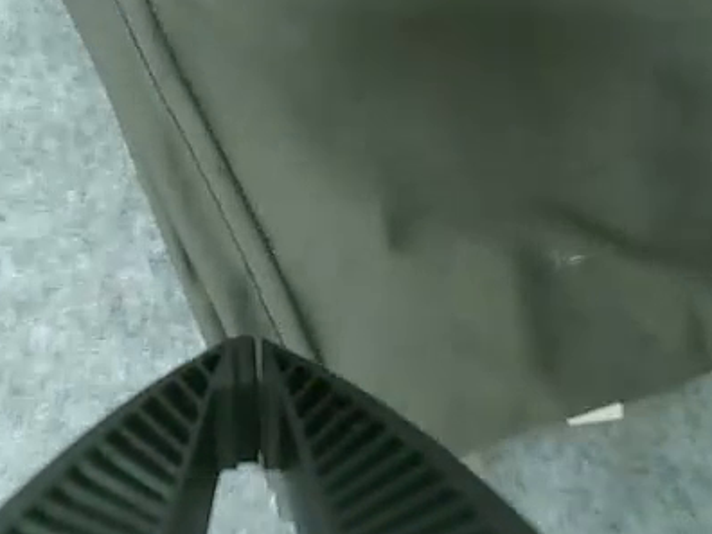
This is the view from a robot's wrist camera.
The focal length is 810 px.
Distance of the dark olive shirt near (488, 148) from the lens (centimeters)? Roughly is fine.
21 centimeters
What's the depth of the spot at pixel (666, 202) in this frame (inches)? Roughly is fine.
8 inches
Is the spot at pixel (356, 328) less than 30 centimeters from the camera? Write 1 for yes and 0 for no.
1
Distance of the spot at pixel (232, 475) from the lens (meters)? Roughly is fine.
0.22 meters
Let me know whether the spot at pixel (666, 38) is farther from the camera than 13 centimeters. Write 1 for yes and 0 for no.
1
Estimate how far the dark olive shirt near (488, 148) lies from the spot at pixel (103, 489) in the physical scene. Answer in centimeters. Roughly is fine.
14 centimeters
